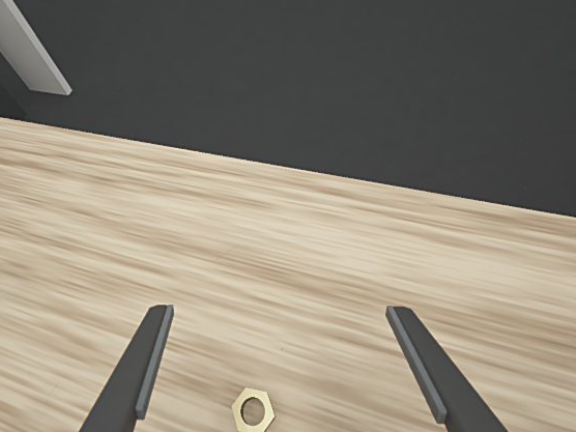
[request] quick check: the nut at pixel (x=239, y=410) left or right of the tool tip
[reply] Confirmed: left.
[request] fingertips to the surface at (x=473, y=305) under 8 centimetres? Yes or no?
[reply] no
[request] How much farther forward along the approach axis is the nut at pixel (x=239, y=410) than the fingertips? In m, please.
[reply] 0.019 metres from the fingertips.
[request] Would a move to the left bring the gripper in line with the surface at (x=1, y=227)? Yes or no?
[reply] yes
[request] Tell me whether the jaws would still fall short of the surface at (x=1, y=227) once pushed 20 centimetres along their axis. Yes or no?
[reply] no
